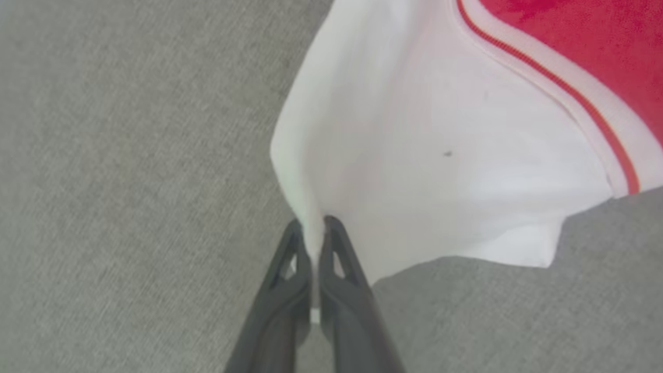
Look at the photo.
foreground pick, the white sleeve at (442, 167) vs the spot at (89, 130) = the white sleeve at (442, 167)
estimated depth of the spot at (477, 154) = 14 cm
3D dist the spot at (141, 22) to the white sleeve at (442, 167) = 16 cm
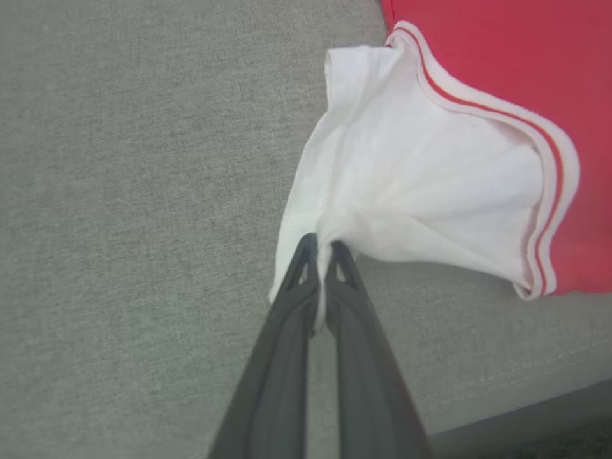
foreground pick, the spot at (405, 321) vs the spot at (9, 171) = the spot at (405, 321)
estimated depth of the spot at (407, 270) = 14 cm
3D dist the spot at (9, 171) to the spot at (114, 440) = 15 cm
